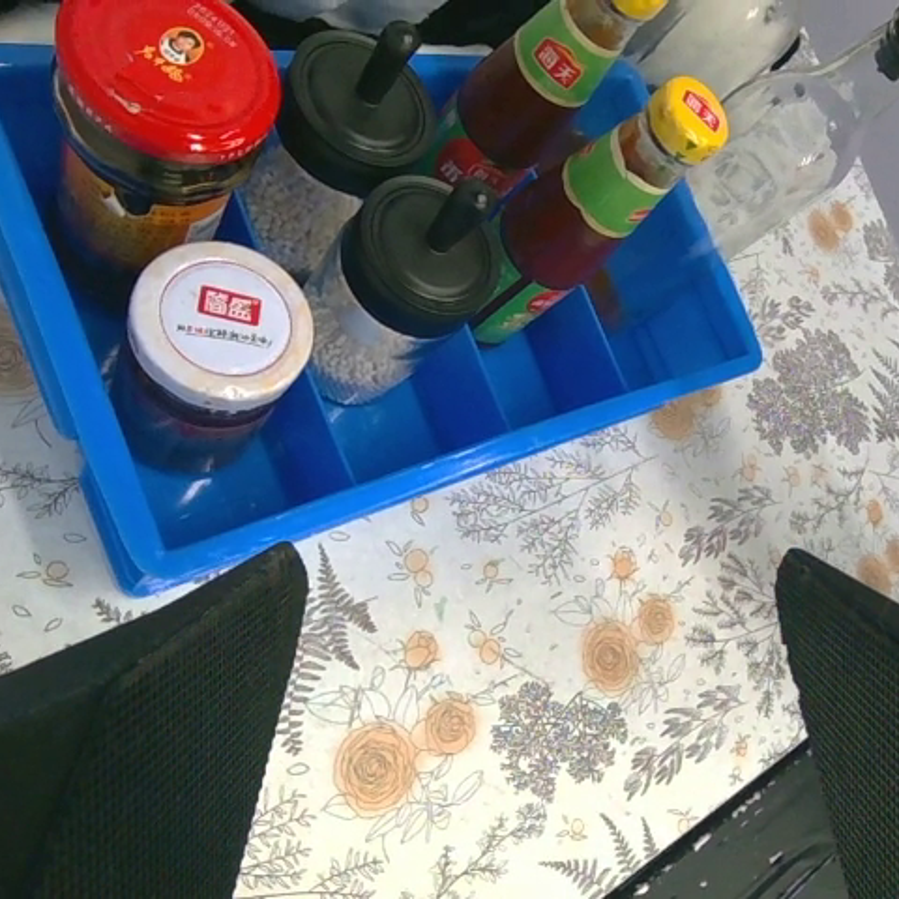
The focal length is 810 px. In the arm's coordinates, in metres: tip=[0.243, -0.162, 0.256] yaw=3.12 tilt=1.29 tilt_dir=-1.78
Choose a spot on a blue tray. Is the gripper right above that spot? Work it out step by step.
Blue tray: at (493, 403)
Going straight down, the gripper lands at: (230, 673)
Error right in the picture ~ 0.089 m
Error up in the picture ~ 0.125 m
Picture right, in the arm's axes = (cos(yaw), sin(yaw)) = (cos(3.12), sin(3.12)) = (-1.000, 0.022)
Picture up, in the arm's axes = (-sin(yaw), cos(yaw)) = (-0.022, -1.000)
Move = error right * picture right + error up * picture up = 0.089 * (-1.000, 0.022) + 0.125 * (-0.022, -1.000) = (-0.092, -0.123) m
New position = tip + move = (0.243, -0.162) + (-0.092, -0.123) = (0.151, -0.285) m
Length of the move = sqrt((-0.092)**2 + (-0.123)**2) = 0.154 m
Lined up (within 0.02 m)? 0.154 >= 0.02, so no
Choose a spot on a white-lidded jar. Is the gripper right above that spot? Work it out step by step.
White-lidded jar: at (216, 347)
Going straight down, the gripper lands at: (230, 673)
Error right in the picture ~ -0.041 m
Error up in the picture ~ 0.097 m
Picture right, in the arm's axes = (cos(yaw), sin(yaw)) = (cos(3.12), sin(3.12)) = (-1.000, 0.022)
Picture up, in the arm's axes = (-sin(yaw), cos(yaw)) = (-0.022, -1.000)
Move = error right * picture right + error up * picture up = -0.041 * (-1.000, 0.022) + 0.097 * (-0.022, -1.000) = (0.039, -0.098) m
New position = tip + move = (0.243, -0.162) + (0.039, -0.098) = (0.282, -0.260) m
Length of the move = sqrt(0.039**2 + (-0.098)**2) = 0.105 m
Lined up (within 0.02 m)? 0.105 >= 0.02, so no
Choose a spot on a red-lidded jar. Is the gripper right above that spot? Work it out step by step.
Red-lidded jar: at (167, 79)
Going straight down, the gripper lands at: (230, 673)
Error right in the picture ~ -0.075 m
Error up in the picture ~ 0.162 m
Picture right, in the arm's axes = (cos(yaw), sin(yaw)) = (cos(3.12), sin(3.12)) = (-1.000, 0.022)
Picture up, in the arm's axes = (-sin(yaw), cos(yaw)) = (-0.022, -1.000)
Move = error right * picture right + error up * picture up = -0.075 * (-1.000, 0.022) + 0.162 * (-0.022, -1.000) = (0.071, -0.164) m
New position = tip + move = (0.243, -0.162) + (0.071, -0.164) = (0.314, -0.326) m
Length of the move = sqrt(0.071**2 + (-0.164)**2) = 0.179 m
Lined up (within 0.02 m)? 0.179 >= 0.02, so no
